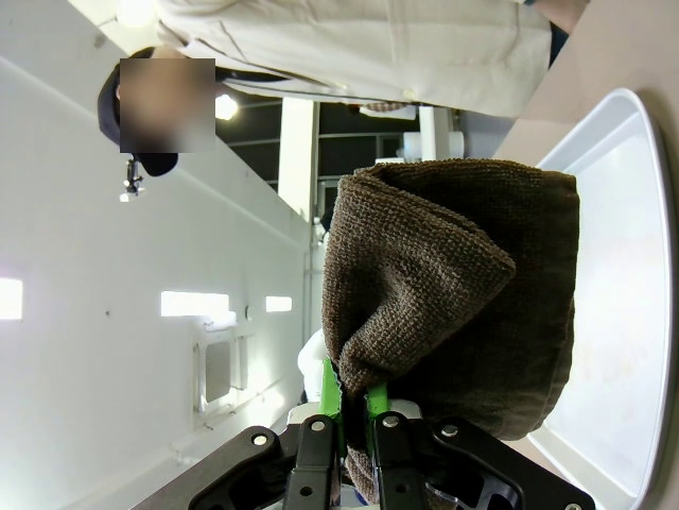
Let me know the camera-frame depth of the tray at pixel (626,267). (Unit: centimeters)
Approx. 27.4 centimeters

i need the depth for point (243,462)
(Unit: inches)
Approx. 3.4 inches

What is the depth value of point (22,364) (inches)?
Approx. 53.8 inches

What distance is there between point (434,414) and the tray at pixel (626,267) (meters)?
Approx. 0.275 meters

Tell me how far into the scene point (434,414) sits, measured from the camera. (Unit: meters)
Approx. 0.127 meters

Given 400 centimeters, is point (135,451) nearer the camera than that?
Yes

